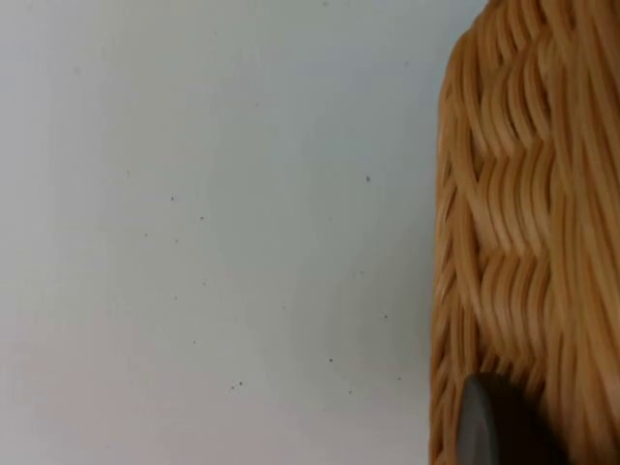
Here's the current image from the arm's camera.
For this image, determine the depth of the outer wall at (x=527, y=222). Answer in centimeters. 10
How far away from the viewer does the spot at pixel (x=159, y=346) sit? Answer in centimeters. 18
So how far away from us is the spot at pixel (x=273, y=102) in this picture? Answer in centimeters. 20
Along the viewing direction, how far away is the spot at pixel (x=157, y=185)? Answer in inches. 7
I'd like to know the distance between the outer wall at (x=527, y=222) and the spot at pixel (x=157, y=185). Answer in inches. 5
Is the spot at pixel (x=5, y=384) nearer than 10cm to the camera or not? No.
